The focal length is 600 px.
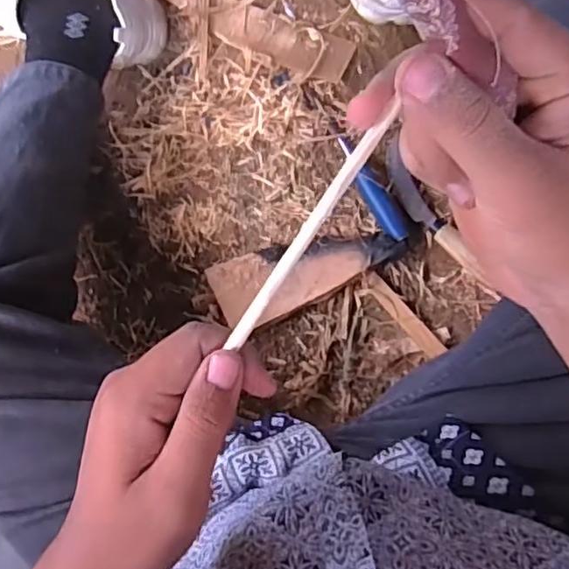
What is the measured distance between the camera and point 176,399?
266 mm

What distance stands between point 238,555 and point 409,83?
0.846 feet

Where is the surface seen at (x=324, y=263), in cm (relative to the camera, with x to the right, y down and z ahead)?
(4.2, -2.4, 66.4)

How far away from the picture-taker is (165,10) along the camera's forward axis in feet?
2.379

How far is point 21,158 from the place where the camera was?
56.4 cm

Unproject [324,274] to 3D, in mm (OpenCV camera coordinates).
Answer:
(42, -12, 660)

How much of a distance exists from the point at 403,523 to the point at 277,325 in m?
0.344

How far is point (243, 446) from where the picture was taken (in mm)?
453

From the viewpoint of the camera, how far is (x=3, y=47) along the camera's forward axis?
79.9 cm

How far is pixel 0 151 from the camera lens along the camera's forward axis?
567 mm

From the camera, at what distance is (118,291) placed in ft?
2.300

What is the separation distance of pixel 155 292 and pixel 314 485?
38.1 cm

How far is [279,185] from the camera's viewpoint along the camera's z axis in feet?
2.288

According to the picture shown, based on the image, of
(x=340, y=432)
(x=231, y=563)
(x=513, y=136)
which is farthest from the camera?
(x=340, y=432)

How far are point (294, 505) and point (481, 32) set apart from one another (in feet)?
0.884

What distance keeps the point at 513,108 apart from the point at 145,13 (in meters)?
0.575

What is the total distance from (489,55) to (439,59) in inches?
0.77

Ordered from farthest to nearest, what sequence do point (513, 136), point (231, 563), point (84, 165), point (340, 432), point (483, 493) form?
1. point (84, 165)
2. point (340, 432)
3. point (483, 493)
4. point (231, 563)
5. point (513, 136)

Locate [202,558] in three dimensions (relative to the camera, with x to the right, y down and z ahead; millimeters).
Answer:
(-51, 168, 379)

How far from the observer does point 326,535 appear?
340mm

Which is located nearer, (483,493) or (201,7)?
(483,493)

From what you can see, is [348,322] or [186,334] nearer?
[186,334]

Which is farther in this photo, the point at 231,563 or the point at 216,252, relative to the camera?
the point at 216,252
